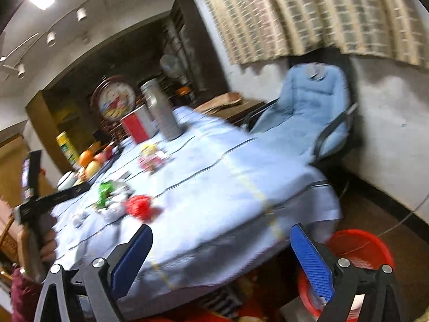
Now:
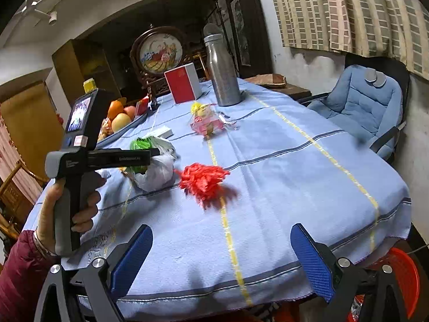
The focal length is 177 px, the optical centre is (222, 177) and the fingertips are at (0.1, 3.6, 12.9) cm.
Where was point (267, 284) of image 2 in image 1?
[175, 268]
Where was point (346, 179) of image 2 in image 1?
[239, 182]
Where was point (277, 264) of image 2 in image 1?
[177, 253]
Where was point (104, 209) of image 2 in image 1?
[85, 240]
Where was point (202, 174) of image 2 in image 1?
[134, 202]
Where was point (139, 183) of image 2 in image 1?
[106, 216]
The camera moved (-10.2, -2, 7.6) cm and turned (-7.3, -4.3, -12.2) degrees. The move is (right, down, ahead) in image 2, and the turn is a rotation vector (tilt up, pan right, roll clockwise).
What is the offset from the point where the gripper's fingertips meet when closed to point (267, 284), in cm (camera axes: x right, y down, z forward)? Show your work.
Match in image 1: (175, 268)
Lens distortion: too large to triangulate
Estimated depth ≈ 12.9 cm
Right of the camera ≈ 3.9 cm
Down from the camera ≈ 9.3 cm
Offset = (right, down, depth) - fingertips = (3.9, 9.3, 12.9) - (0.1, 3.6, 12.9) = (3.8, 5.7, 0.0) cm
Between the fingers? no
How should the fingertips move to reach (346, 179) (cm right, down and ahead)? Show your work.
Match in image 1: (239, 182)
Lens distortion: too large to triangulate
Estimated depth ≈ 17.4 cm
Right of the camera ≈ 15.0 cm
Down from the camera ≈ 0.3 cm
Offset = (right, down, depth) - fingertips = (15.0, 0.3, 17.4) - (0.1, 3.6, 12.9) = (14.9, -3.3, 4.5) cm
Between the fingers? no
